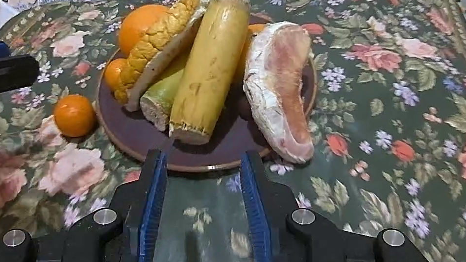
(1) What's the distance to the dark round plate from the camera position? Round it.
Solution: Looks like 23 cm.
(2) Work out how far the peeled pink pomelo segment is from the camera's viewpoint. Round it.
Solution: The depth is 21 cm.
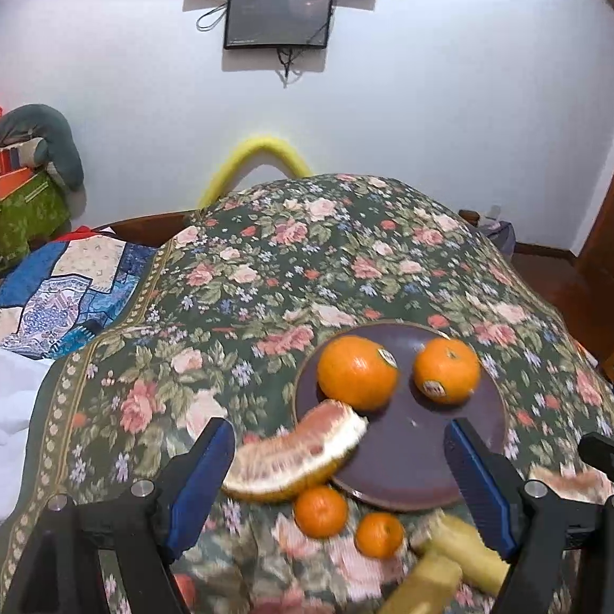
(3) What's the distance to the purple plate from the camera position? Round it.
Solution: Looks like 24 cm.
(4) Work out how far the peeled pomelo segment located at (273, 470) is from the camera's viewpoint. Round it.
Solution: The depth is 21 cm.
